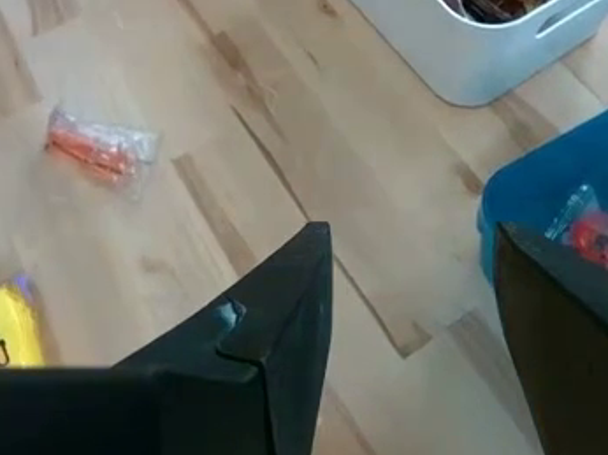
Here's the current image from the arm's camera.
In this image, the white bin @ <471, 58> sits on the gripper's right.
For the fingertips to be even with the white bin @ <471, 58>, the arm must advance 17.9cm.
